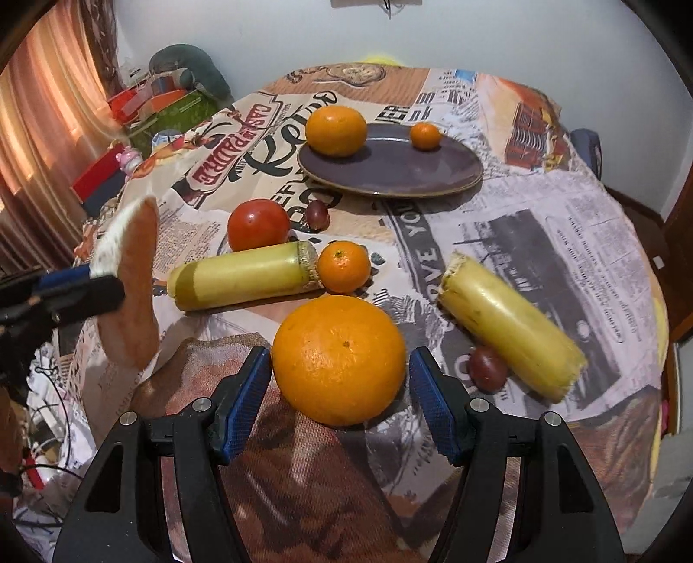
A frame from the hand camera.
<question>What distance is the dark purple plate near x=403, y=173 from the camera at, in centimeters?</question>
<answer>24.6 cm.</answer>
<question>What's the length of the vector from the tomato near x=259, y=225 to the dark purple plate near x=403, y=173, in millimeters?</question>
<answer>154 mm.</answer>
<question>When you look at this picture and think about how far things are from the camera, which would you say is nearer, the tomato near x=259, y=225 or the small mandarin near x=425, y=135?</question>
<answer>The tomato.</answer>
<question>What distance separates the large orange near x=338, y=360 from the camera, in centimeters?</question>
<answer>10.1 cm.</answer>
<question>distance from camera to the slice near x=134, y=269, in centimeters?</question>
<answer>11.2 cm.</answer>
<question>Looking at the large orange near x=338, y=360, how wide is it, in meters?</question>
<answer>0.061 m.</answer>
